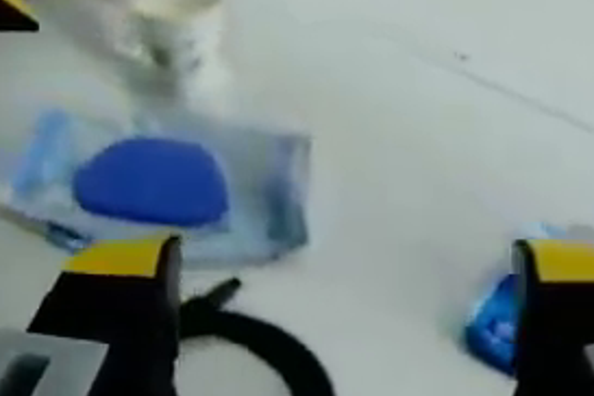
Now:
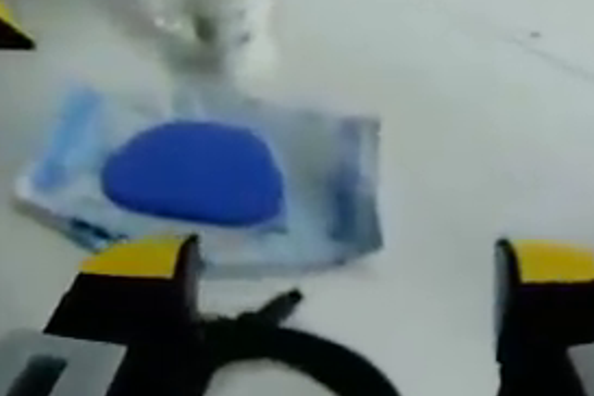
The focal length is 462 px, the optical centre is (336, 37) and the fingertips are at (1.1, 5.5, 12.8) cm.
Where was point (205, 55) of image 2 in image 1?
[161, 79]
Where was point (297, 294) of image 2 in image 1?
[236, 282]
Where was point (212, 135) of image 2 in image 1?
[166, 150]
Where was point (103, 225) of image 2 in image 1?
[75, 227]
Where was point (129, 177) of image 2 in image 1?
[95, 186]
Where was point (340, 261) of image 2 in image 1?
[275, 255]
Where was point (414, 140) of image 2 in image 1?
[345, 153]
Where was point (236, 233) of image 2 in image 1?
[187, 233]
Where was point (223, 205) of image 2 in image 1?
[176, 209]
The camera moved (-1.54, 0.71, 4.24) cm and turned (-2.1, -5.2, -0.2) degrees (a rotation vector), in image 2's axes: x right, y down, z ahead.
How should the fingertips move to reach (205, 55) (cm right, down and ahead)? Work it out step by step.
Same point in image 1: (161, 79)
Lens distortion: small
Without the rotation = (161, 79) rotated by (2.1, 5.2, 0.2) degrees = (208, 60)
Shift in y = 60 - 55 = 5 px, too small to triangulate
Depth by eye ≈ 33.3 cm
Right of the camera ≈ -9.7 cm
Down from the camera ≈ 1.4 cm
From the fingertips = (right, down, depth) - fingertips = (-9.7, 1.4, 33.3) - (1.1, 5.5, 12.8) = (-10.8, -4.1, 20.5) cm
Between the fingers? no
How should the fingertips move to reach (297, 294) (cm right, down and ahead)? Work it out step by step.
Same point in image 1: (236, 282)
Lens distortion: too large to triangulate
Depth by eye ≈ 17.9 cm
Right of the camera ≈ -1.7 cm
Down from the camera ≈ 11.3 cm
From the fingertips = (right, down, depth) - fingertips = (-1.7, 11.3, 17.9) - (1.1, 5.5, 12.8) = (-2.8, 5.8, 5.1) cm
Between the fingers? no
